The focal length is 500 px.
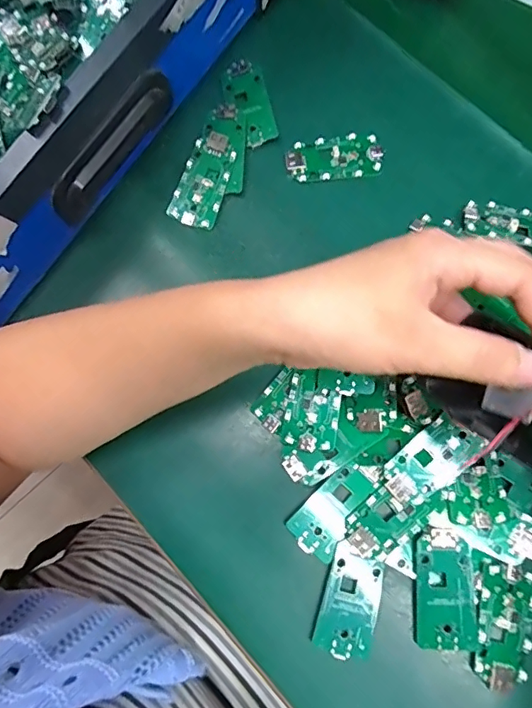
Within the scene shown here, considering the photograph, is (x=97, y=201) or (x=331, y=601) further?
(x=97, y=201)

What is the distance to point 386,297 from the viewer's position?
19.1 cm

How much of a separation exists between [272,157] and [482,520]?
262 mm

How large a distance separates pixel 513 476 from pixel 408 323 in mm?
154

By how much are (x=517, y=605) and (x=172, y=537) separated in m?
0.20

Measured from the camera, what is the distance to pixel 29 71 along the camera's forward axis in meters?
0.30

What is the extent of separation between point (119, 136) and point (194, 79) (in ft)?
0.27

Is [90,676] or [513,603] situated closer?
[90,676]

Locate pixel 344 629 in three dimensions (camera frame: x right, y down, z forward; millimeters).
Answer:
(43, 151, 275)

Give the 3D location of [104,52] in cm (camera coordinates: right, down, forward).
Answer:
(-8.4, -15.8, 26.2)

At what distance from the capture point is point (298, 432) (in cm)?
29.6

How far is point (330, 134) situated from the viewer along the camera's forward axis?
0.34 metres

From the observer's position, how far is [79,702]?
0.18 m

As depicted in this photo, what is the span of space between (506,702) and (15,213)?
378mm

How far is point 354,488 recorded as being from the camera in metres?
0.29

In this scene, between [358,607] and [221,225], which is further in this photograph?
[221,225]

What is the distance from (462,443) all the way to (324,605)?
0.12 metres

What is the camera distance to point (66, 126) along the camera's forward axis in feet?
0.87

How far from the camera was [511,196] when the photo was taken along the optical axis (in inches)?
13.02

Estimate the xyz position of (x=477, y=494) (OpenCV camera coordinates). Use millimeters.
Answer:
(120, 79, 283)

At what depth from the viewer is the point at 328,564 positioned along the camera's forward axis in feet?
0.93

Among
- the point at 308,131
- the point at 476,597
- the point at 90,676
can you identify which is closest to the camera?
the point at 90,676

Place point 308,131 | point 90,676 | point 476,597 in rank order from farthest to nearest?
point 308,131 → point 476,597 → point 90,676
